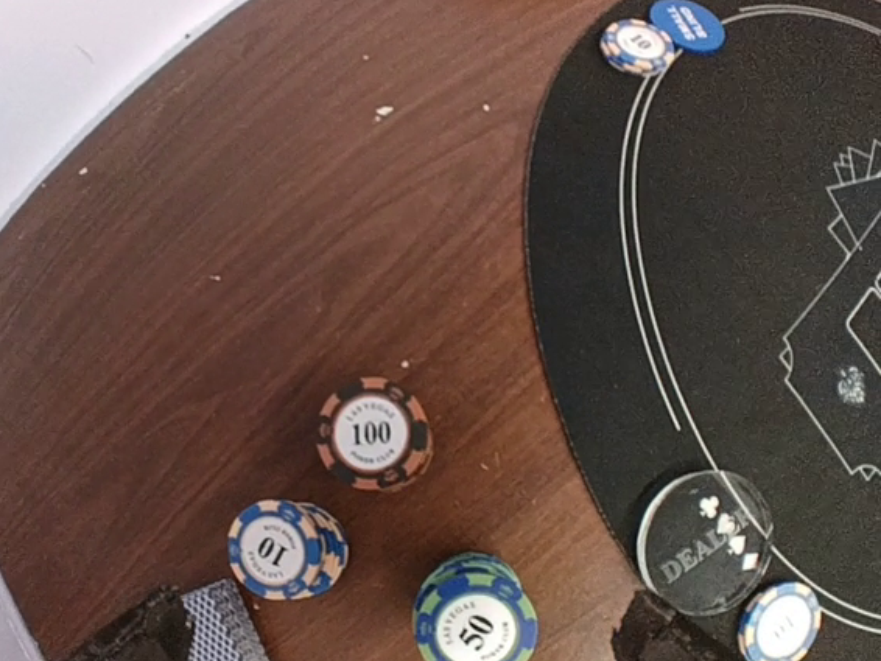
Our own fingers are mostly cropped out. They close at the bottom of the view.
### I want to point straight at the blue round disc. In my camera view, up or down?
up

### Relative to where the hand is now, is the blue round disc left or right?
right

